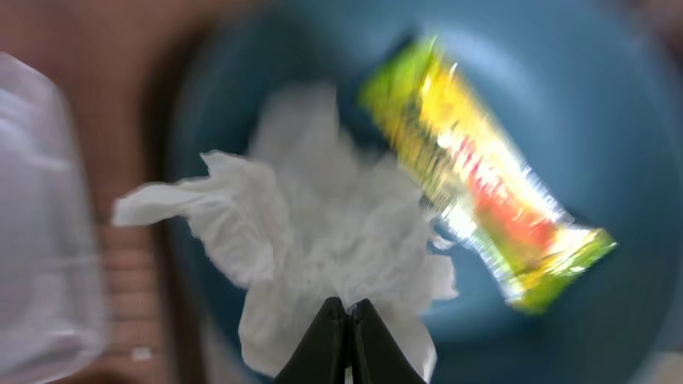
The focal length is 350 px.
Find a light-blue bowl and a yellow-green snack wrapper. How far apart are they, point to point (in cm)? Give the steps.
Light-blue bowl: pixel (570, 75), depth ≈ 16.5 cm
Yellow-green snack wrapper: pixel (504, 217), depth ≈ 16.4 cm
Offset in the image plane ≈ 7.6 cm
Depth offset = 16.5 - 16.4 = 0.1 cm
Total distance = √(offset in the image plane² + depth offset²) = √(7.6² + 0.1²) = 7.6 cm
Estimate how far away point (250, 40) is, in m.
0.137
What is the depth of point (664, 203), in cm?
15.1
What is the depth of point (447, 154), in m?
0.160
